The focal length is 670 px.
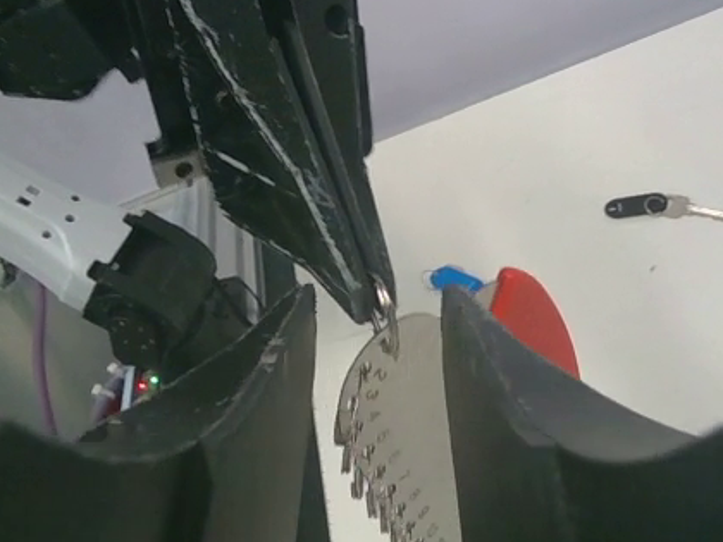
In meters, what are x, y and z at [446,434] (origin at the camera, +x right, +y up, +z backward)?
(0.023, -0.043, -0.181)

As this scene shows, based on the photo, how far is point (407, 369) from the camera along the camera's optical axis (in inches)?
6.89

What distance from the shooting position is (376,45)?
73.3cm

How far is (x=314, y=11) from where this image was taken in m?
0.182

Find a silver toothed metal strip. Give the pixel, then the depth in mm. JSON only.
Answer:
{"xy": [408, 474], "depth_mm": 181}

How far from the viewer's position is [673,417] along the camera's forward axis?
407mm

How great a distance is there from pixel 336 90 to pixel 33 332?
2.003ft

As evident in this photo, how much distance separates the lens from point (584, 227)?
0.536 m

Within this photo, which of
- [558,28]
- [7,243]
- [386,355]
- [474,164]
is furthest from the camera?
[558,28]

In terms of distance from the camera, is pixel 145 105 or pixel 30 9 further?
pixel 145 105

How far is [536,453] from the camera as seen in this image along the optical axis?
0.064 m

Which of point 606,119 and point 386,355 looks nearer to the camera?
point 386,355

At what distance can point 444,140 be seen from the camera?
683 millimetres

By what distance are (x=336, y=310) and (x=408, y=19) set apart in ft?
1.142

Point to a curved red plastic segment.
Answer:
(537, 319)

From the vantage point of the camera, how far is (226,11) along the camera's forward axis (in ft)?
0.576

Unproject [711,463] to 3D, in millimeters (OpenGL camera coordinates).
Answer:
(19, -10, -36)

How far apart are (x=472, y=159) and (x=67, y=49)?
0.434 metres

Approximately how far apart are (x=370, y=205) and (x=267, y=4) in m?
0.064
